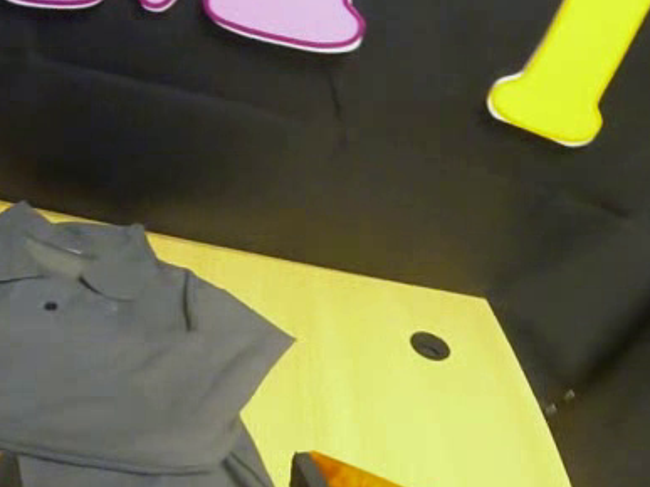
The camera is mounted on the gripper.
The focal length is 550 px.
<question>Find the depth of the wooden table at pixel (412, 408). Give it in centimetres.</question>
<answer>About 56.5 centimetres</answer>
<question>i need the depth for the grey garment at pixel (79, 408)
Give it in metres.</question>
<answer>About 0.393 metres</answer>
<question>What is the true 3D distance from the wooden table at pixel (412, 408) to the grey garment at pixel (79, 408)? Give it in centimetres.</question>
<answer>About 34.8 centimetres</answer>
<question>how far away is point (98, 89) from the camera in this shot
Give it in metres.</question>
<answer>About 0.509 metres</answer>
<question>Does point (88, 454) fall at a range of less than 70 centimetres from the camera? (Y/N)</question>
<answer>Y</answer>
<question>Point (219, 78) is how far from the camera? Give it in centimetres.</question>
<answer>About 51.4 centimetres</answer>
